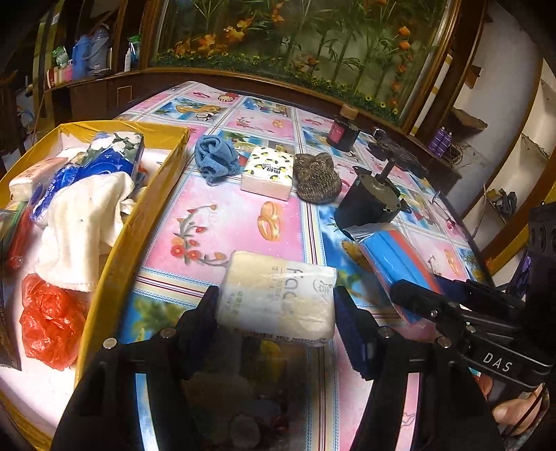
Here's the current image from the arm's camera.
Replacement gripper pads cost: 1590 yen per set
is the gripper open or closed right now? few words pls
Closed around an object
What's the length of the vector from the spot at pixel <316, 178> to the spot at pixel <152, 187>?
~159 mm
What's the depth to the yellow box at pixel <139, 215>?
~127 mm
Please determine whether the spot at pixel <152, 187> is closer to the camera than the white facial tissue pack at pixel <278, 298>. True or false?
False
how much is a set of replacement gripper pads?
A set of replacement gripper pads costs 1590 yen.
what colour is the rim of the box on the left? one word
Yellow
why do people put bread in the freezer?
Freezing bread keeps it from going mouldy or stale so it lasts longer.
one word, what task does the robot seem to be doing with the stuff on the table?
Sorting
